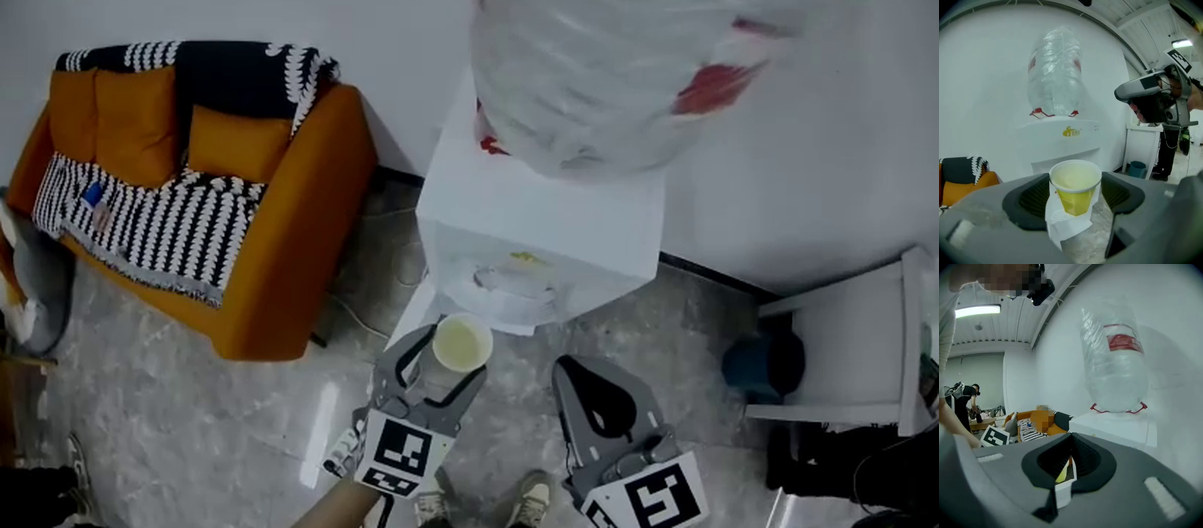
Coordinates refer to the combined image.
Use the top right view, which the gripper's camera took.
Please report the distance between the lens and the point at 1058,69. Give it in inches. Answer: That's 8.9 inches.
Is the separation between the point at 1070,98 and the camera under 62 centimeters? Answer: yes
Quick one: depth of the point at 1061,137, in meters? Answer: About 0.205 meters.
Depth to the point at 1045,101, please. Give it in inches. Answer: Looks like 10.1 inches.
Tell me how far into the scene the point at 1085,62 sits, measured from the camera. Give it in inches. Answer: Roughly 25.9 inches from the viewpoint.
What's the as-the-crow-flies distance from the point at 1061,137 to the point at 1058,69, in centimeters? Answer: They're about 23.5 centimeters apart.
